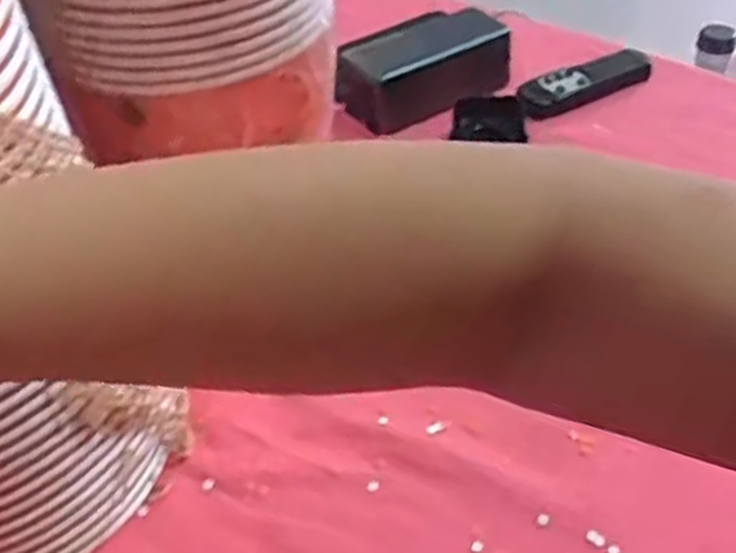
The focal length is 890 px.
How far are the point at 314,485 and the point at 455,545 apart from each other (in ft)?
0.25

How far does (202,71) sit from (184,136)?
3.9 cm

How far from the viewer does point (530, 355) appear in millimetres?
270

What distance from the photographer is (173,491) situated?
1.453ft

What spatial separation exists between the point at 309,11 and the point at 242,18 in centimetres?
3.8

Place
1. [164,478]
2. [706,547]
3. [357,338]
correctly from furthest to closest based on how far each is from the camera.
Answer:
[164,478]
[706,547]
[357,338]

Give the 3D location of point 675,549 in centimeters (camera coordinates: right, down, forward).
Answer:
(14.0, 12.4, 39.3)

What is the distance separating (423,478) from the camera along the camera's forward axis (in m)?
0.43

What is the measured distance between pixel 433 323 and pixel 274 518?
8.07 inches

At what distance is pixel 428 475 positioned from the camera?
43.6 centimetres

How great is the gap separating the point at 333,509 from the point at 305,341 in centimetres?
19.4

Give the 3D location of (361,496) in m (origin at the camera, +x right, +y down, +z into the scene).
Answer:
(-0.003, 0.107, 0.431)

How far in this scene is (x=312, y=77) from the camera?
50.5cm

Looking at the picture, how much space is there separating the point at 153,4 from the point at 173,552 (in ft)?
0.87

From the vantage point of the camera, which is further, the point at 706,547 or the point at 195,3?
the point at 195,3

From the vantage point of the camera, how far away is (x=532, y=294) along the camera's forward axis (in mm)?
260

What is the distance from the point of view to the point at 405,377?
0.27 metres

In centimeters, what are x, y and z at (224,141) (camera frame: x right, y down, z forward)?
(-7.9, -7.4, 50.2)

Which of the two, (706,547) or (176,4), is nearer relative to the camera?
(706,547)

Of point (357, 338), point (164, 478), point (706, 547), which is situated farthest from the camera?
point (164, 478)

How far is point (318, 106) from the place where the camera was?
51.7 cm

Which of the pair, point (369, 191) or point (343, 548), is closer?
point (369, 191)

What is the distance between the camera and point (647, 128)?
2.223ft
